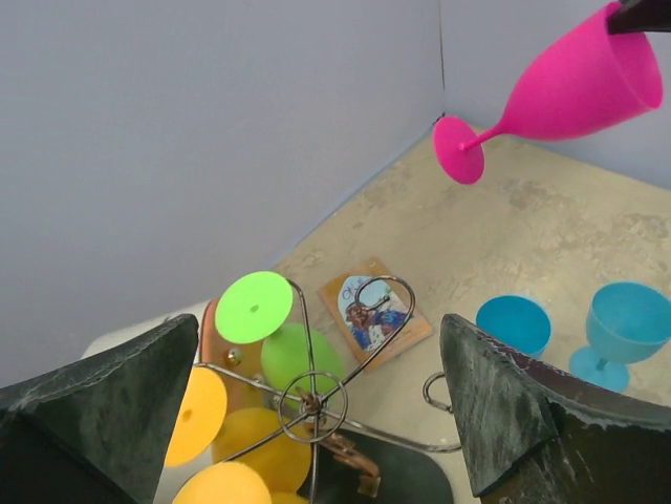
Input: What is the depth value of the spot at 144,389? In cm, please.
Output: Roughly 10.6 centimeters
Input: What is the depth value of the spot at 386,45? In cm, please.
Output: Roughly 83.4 centimeters
Input: What is the depth value of the spot at 392,19? In cm, please.
Output: Roughly 81.5 centimeters
Input: What is the depth value of the spot at 264,343? In cm, please.
Output: Roughly 42.6 centimeters
Input: What is the depth value of the spot at 282,293? In cm, please.
Output: Roughly 37.1 centimeters
Input: What is the depth value of the spot at 55,87? In cm, please.
Output: Roughly 49.5 centimeters
Input: distance from camera to the spot at 13,168? In cm, please.
Output: Roughly 50.0 centimeters
